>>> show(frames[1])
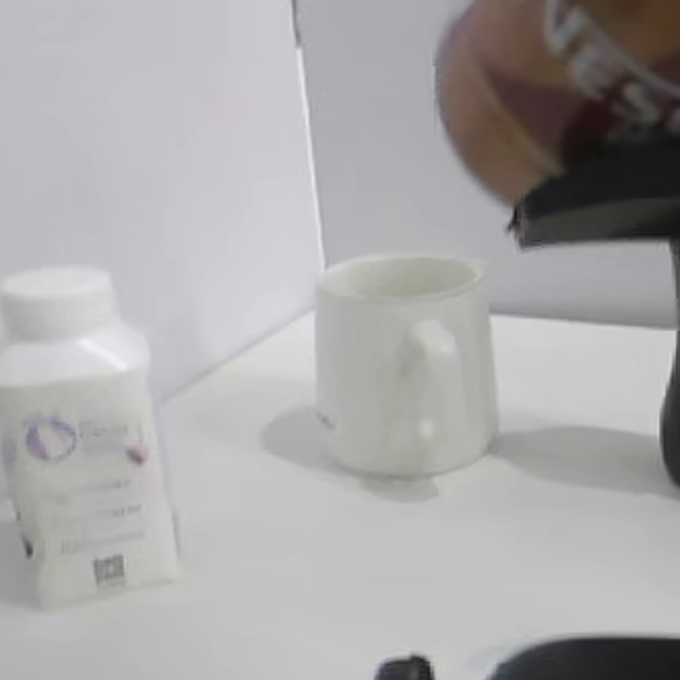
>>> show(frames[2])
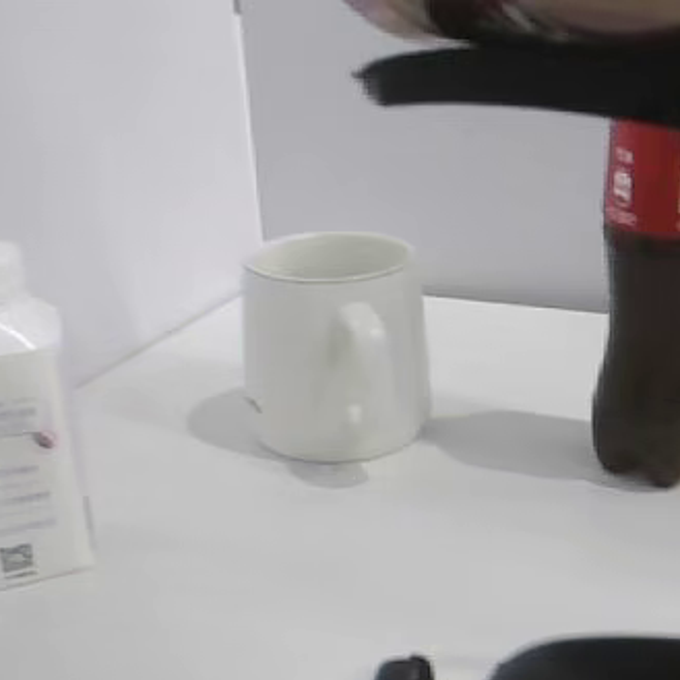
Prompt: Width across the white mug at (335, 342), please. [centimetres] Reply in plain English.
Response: About 8.6 cm.

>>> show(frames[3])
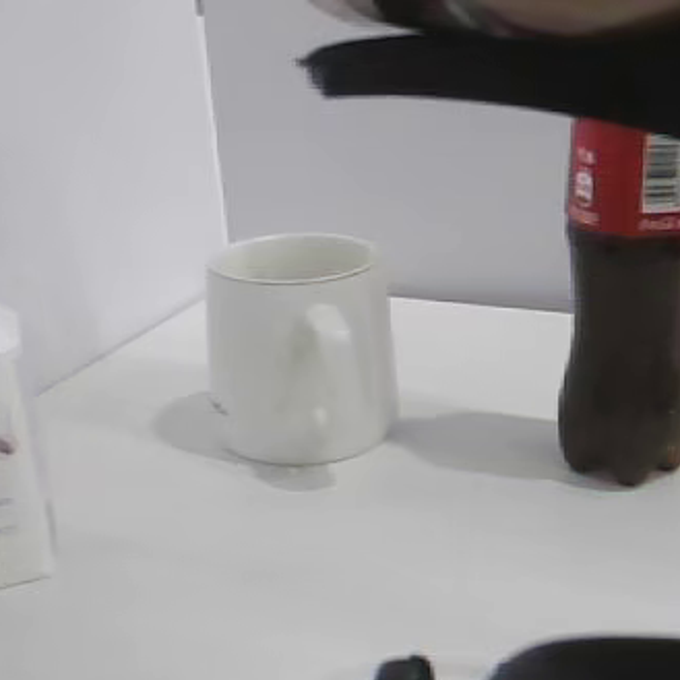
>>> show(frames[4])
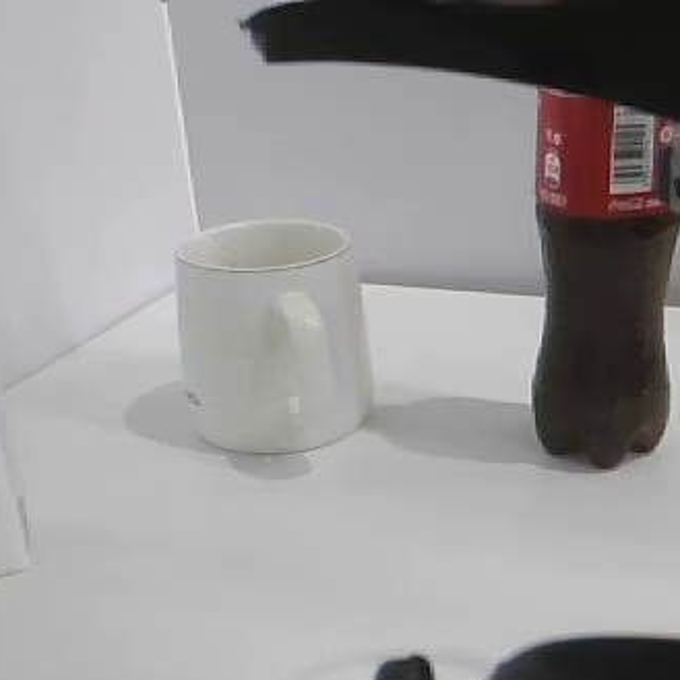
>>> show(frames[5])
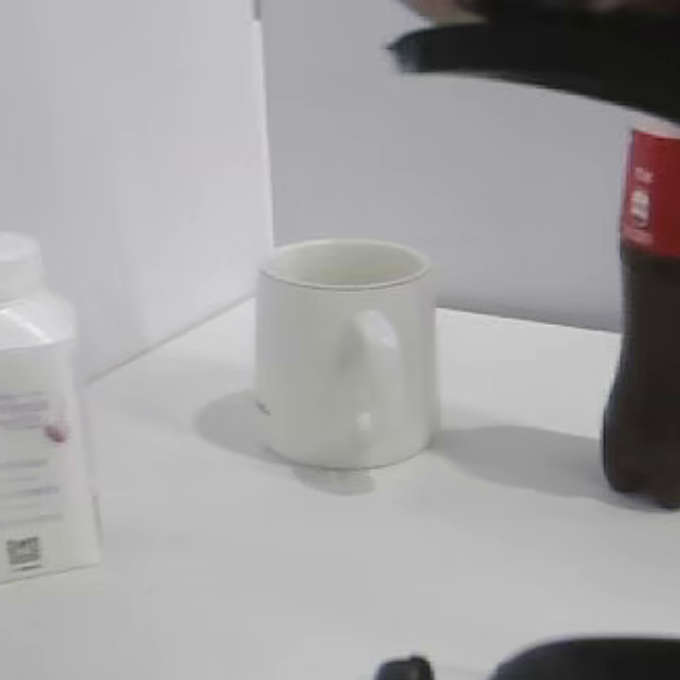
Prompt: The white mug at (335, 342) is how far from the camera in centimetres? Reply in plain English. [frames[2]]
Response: About 44.8 cm.

